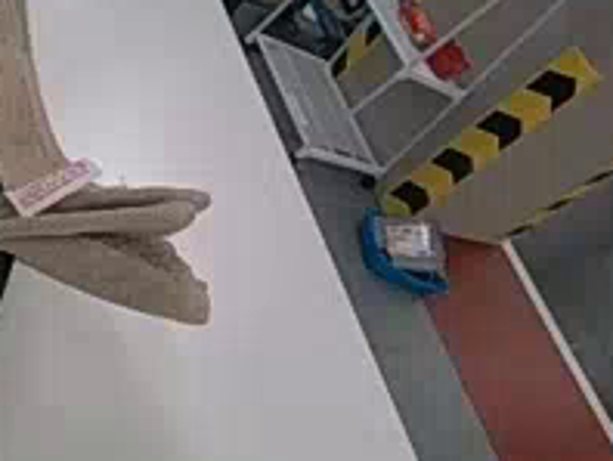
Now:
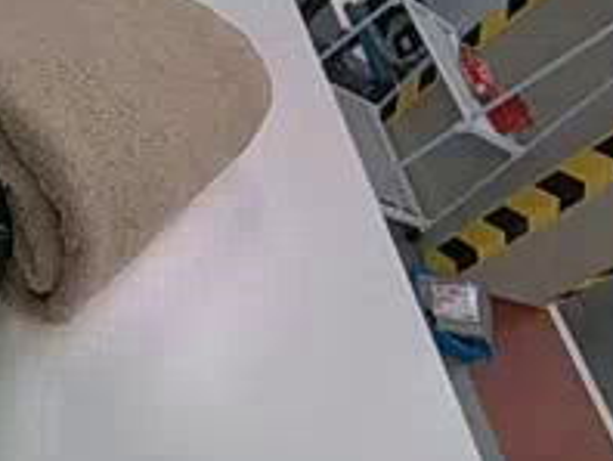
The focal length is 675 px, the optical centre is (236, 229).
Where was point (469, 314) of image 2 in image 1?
[422, 250]
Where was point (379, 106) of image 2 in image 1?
[330, 62]
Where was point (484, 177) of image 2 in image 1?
[429, 122]
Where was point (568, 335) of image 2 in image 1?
[522, 268]
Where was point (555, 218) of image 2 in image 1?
[496, 155]
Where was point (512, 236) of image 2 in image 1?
[459, 176]
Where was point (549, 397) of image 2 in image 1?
[504, 326]
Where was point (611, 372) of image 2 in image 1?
[565, 302]
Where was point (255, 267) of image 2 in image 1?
[156, 153]
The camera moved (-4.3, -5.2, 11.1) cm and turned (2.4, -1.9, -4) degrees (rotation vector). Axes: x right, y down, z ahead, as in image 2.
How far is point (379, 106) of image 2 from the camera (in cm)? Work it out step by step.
Match in image 1: (330, 62)
Lens distortion: small
With the camera's turn undone = (330, 62) rotated by (-2.4, 1.9, 4) degrees = (362, 99)
Parallax in x = 362 − 379 = -17 px
Pixels from centre = 362 − 236 = 126 px
Depth = (focal length × move right − pixels from centre × move ahead) ÷ parallax = (675 × (-4.3) − 126 × 11.1) ÷ (-17) = (-2902.5 − 1398.6) ÷ (-17) = -4301.1 ÷ (-17) = 253.0 cm
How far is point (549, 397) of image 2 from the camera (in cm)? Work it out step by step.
Match in image 1: (504, 326)
Lens distortion: small
With the camera's turn undone = (504, 326) rotated by (-2.4, 1.9, 4) degrees = (524, 376)
Parallax in x = 524 − 549 = -25 px
Pixels from centre = 524 − 236 = 288 px
Depth = (focal length × move right − pixels from centre × move ahead) ÷ parallax = (675 × (-4.3) − 288 × 11.1) ÷ (-25) = (-2902.5 − 3196.8) ÷ (-25) = -6099.3 ÷ (-25) = 244.0 cm
